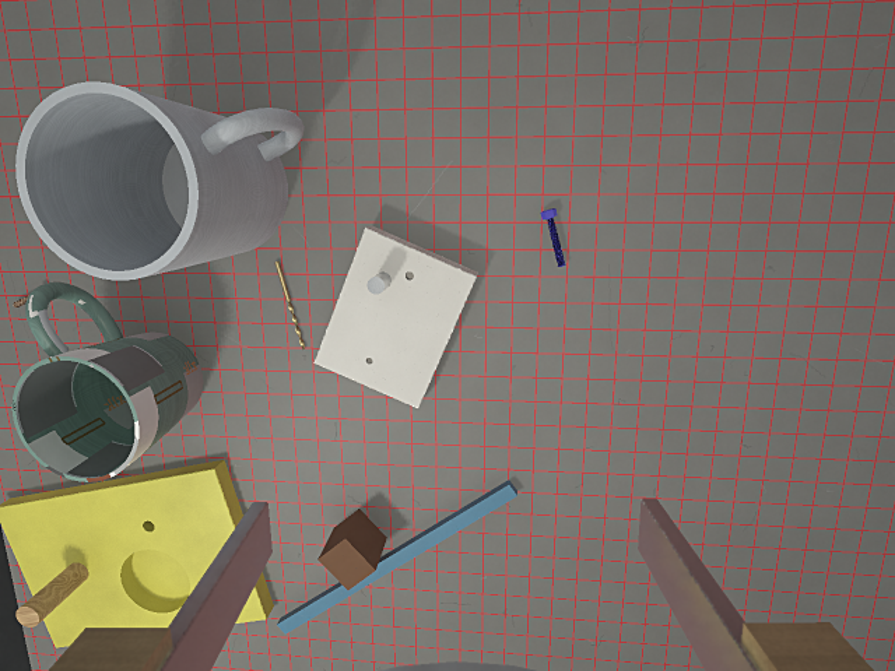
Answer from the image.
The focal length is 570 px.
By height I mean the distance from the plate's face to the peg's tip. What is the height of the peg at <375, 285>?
2 centimeters

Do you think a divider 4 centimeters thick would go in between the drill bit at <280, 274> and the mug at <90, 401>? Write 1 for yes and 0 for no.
1

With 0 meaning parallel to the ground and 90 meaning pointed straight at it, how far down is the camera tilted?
75 deg

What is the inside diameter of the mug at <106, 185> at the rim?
7 centimeters

